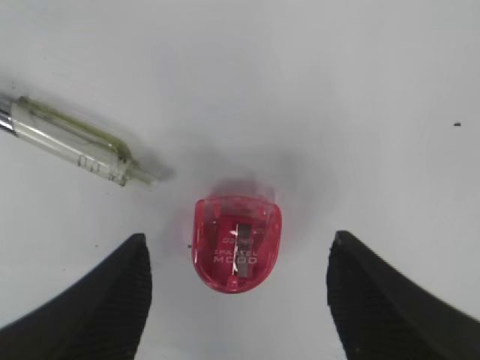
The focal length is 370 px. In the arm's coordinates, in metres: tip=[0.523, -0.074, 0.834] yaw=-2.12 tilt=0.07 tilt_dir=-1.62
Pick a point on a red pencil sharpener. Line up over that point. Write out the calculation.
Red pencil sharpener: pixel (235, 245)
Going straight down, the gripper lands at: (230, 191)
Gap right in the picture ≈ 0.002 m
Gap up in the picture ≈ -0.019 m
Picture right, in the arm's axes = (cos(yaw), sin(yaw)) = (cos(-2.12), sin(-2.12)) = (-0.522, -0.853)
Picture up, in the arm's axes = (-sin(yaw), cos(yaw)) = (0.853, -0.522)
Move = gap right × picture right + gap up × picture up = 0.002 × (-0.522, -0.853) + (-0.019) × (0.853, -0.522) = (-0.017, 0.008) m
Target = tip + move = (0.523, -0.074) + (-0.017, 0.008) = (0.506, -0.066) m
Length of the move = √((-0.017)² + 0.008²) = 0.019 m
Already lined up (within 0.02 m)? 0.019 < 0.02, so yes
